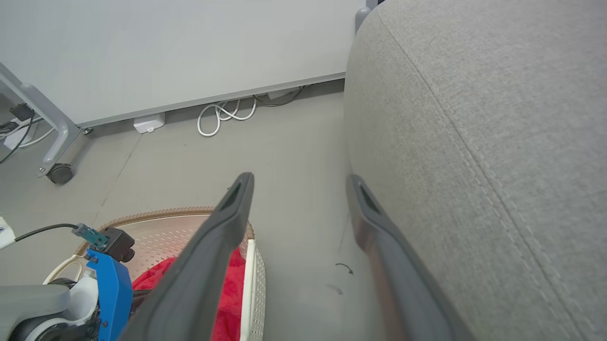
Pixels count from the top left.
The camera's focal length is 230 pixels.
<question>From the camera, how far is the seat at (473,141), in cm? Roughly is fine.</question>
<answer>Maybe 14 centimeters.</answer>
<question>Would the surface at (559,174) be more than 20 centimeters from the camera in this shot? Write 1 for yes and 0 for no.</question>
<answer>0</answer>
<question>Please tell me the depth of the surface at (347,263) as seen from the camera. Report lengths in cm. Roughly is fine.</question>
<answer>Looks like 42 centimeters.</answer>
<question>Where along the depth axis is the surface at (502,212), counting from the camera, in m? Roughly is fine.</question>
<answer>Approximately 0.11 meters.</answer>
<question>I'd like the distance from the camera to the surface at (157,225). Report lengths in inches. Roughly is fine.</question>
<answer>Approximately 15 inches.</answer>
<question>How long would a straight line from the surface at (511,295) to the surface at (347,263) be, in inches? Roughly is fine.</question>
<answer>Looks like 13 inches.</answer>
